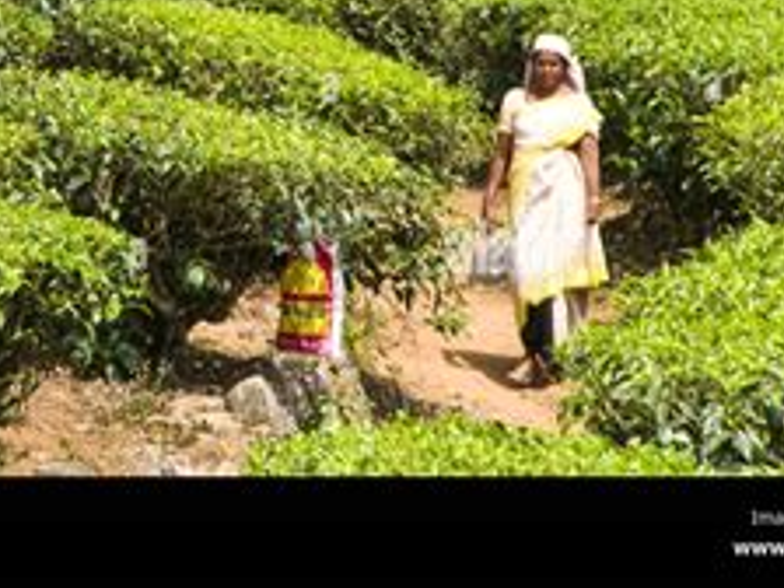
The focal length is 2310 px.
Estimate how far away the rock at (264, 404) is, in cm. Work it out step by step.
Edge pixels: (242, 379), (280, 435)
Physical span ≈ 33.8 cm
Apparent span = √((280 - 242)² + (435 - 379)²) = 68 px
Distance = focal length × physical span / apparent span = 2310 × 33.8 / 68 = 1148.2 cm
